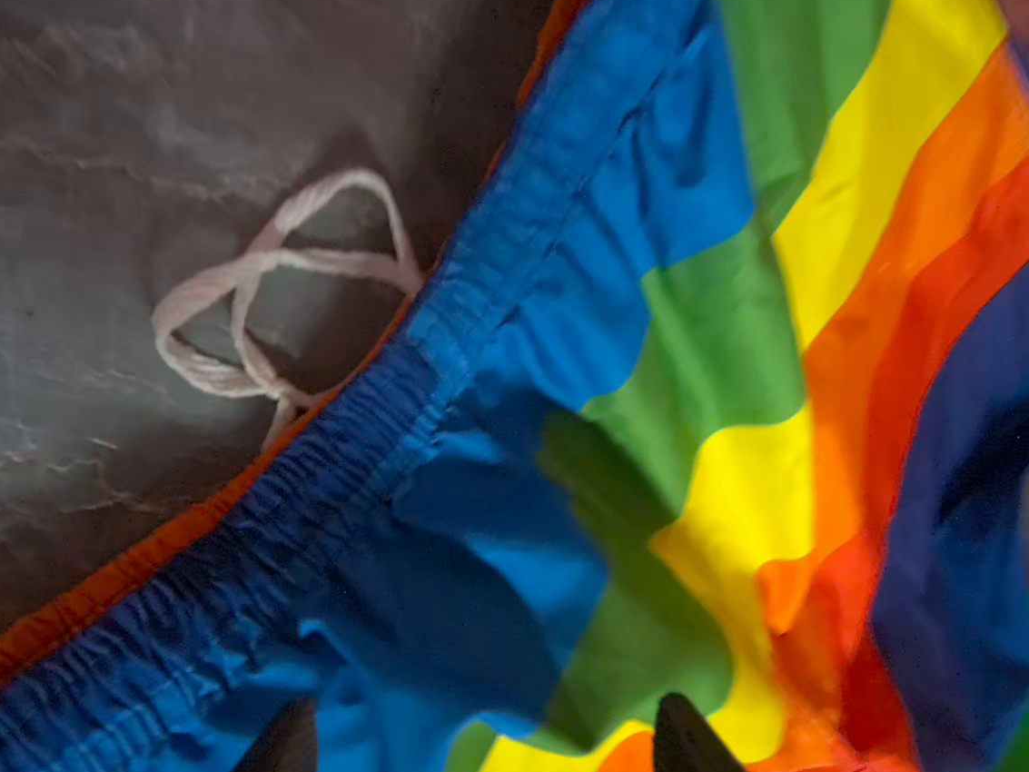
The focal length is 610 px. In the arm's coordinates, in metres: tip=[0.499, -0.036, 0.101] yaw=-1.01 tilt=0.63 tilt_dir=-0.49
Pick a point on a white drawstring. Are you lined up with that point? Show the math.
White drawstring: pixel (243, 301)
Going straight down, the gripper lands at: (350, 584)
Gap right in the image: about -0.013 m
Gap up in the image: about 0.059 m
Image right, in the arm's axes = (cos(yaw), sin(yaw)) = (cos(-1.01), sin(-1.01)) = (0.532, -0.847)
Image up, in the arm's axes = (-sin(yaw), cos(yaw)) = (0.847, 0.532)
Move = gap right * image right + gap up * image up = -0.013 * (0.532, -0.847) + 0.059 * (0.847, 0.532) = (0.043, 0.042) m
Target = tip + move = (0.499, -0.036) + (0.043, 0.042) = (0.542, 0.006) m
Length of the move = sqrt(0.043^2 + 0.042^2) = 0.060 m
Lined up (within 0.02 m)? 0.060 >= 0.02, so no
